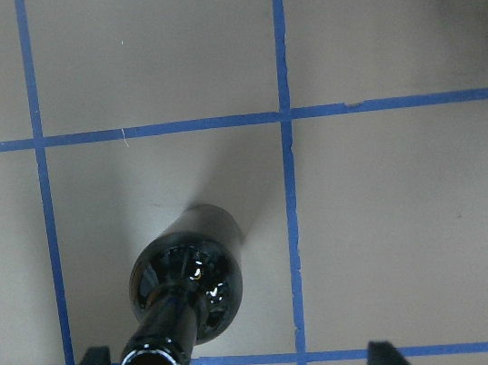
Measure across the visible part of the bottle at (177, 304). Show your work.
Real size ≈ 6.5 cm
Opposite edges: (131, 299), (236, 311)
Size in pixels = √((236 - 131)² + (311 - 299)²) = 106 px
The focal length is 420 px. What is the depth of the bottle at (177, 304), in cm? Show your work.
Distance from the camera = focal length · real size / size in pixels = 420 · 6.5 / 106 = 25.8 cm
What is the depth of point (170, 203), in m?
0.417
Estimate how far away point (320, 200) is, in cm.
40.3
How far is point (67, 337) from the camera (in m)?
0.447
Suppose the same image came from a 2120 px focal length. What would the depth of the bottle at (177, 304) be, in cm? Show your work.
Distance from the camera = focal length · real size / size in pixels = 2120 · 6.5 / 106 = 130.0 cm
